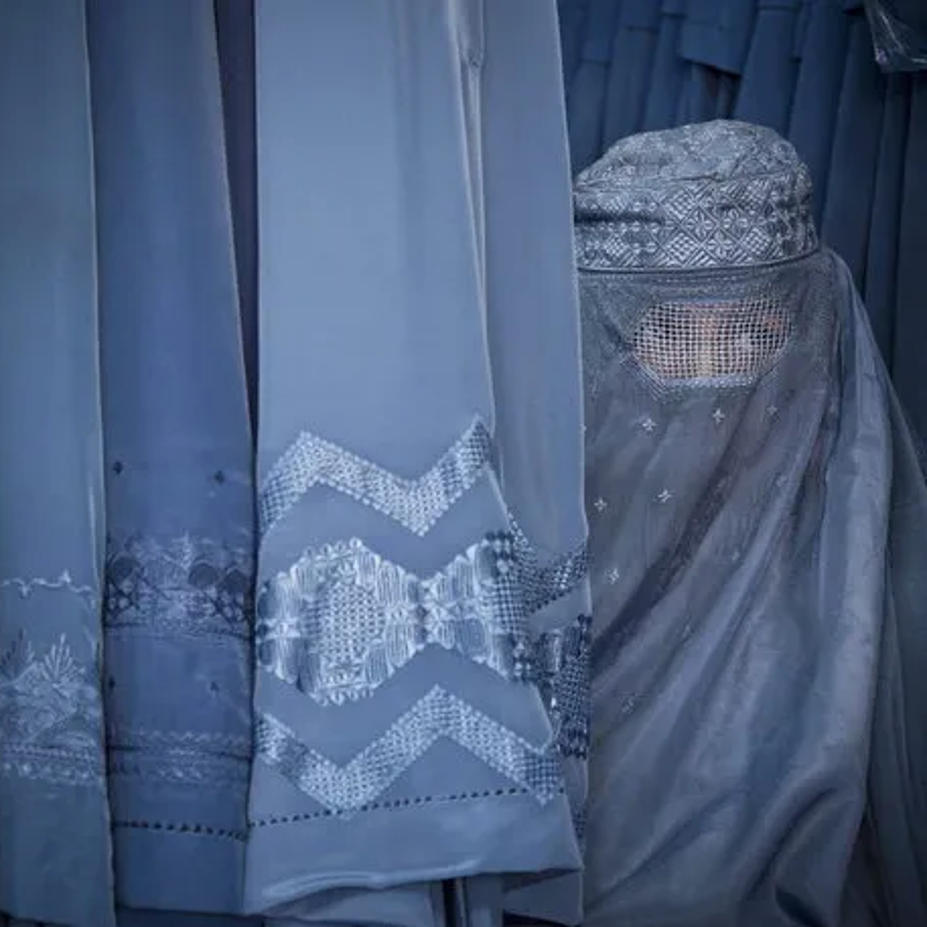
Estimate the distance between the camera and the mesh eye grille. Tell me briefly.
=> Estimated at 1.64 m.
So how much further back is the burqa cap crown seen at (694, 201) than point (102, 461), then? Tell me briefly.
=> I'd say 0.35 m.
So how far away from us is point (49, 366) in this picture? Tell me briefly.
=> Maybe 1.27 m.
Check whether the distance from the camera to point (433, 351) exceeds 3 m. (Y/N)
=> N
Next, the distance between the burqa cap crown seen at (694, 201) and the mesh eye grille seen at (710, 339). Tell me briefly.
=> 0.10 m or so.
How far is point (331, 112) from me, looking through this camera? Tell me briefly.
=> 1.30 m, roughly.
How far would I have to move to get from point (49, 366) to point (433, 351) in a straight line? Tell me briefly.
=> Approximately 0.22 m.
